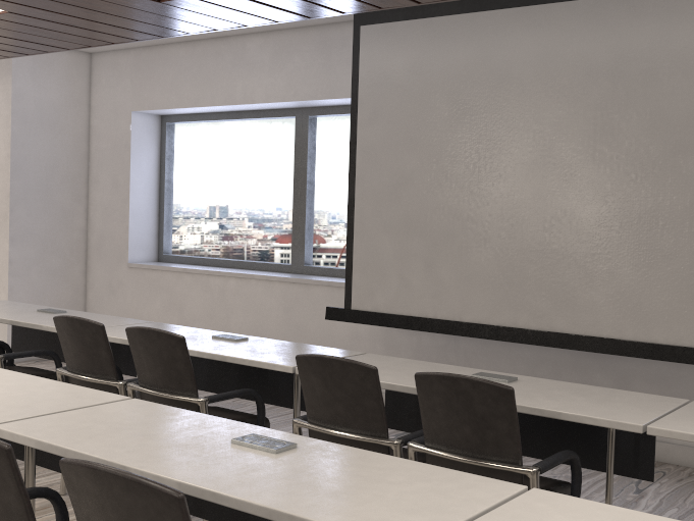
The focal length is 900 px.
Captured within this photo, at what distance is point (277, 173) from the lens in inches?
312

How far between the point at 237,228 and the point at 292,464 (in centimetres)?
586

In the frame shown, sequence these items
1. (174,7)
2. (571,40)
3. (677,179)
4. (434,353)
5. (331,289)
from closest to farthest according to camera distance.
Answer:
(174,7), (677,179), (571,40), (434,353), (331,289)

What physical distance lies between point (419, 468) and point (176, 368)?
1.74 metres

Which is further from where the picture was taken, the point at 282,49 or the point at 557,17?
the point at 282,49

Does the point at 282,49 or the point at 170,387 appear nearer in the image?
the point at 170,387

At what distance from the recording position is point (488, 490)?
230cm

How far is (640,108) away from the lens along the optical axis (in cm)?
502

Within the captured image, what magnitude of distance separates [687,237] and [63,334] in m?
3.28

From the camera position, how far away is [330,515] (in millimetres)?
2072

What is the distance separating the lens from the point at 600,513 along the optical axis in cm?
216

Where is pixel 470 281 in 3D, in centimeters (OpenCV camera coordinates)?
(77, 13, 566)

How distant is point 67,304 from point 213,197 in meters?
1.79

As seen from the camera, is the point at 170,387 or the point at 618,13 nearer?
the point at 170,387

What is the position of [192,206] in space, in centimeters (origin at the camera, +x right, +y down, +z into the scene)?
(-147, -51, 854)

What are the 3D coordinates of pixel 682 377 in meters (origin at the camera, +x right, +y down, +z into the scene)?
(2.03, 0.71, 5.56)

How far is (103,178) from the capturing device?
28.3ft

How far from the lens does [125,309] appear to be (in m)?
8.49

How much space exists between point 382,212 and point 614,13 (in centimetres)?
190

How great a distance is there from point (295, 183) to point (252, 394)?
3816mm

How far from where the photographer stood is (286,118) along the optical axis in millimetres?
7839

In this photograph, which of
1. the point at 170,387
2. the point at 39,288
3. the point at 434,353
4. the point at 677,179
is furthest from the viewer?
the point at 39,288

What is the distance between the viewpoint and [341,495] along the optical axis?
7.29 feet
